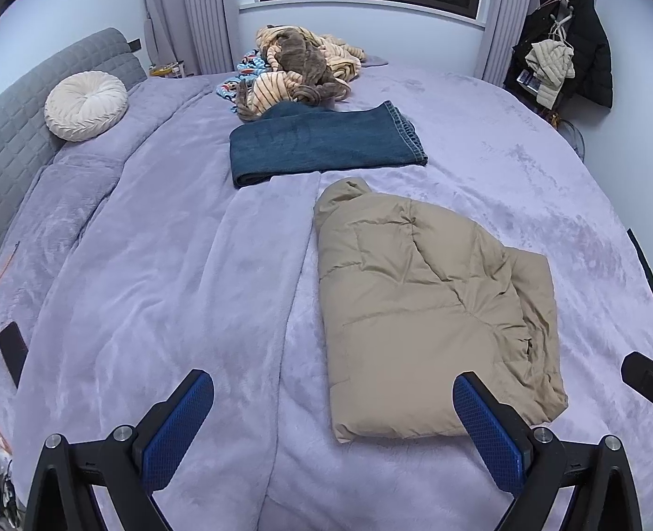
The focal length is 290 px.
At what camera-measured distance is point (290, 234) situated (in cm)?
49.2

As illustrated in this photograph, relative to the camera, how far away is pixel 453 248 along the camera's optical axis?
1.044 ft

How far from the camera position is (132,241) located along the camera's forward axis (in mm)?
479

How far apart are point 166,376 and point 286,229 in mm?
310

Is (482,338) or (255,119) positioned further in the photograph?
(255,119)

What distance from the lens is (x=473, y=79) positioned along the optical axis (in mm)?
1075

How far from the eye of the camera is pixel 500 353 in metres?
0.252

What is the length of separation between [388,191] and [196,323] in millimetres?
428

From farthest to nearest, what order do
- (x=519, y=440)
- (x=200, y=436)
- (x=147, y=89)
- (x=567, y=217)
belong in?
(x=147, y=89) → (x=567, y=217) → (x=200, y=436) → (x=519, y=440)

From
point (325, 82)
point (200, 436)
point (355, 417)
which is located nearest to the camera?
point (355, 417)

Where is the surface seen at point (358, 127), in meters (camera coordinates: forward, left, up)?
(0.656, -0.077, 0.344)

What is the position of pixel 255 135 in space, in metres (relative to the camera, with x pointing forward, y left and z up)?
(0.632, 0.170, 0.317)

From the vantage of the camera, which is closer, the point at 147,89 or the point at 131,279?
the point at 131,279

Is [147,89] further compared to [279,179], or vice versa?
[147,89]

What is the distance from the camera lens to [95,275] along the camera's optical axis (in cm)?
42.9

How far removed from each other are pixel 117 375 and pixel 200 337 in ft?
0.506

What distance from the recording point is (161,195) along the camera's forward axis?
0.546 m

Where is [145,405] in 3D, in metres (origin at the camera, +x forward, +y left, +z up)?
(0.308, 0.255, -0.188)

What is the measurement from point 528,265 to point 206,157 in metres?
0.685

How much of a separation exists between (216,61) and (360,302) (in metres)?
2.031

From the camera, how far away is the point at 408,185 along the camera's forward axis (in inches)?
22.42

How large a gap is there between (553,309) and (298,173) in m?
0.525

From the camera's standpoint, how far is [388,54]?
4.765 ft
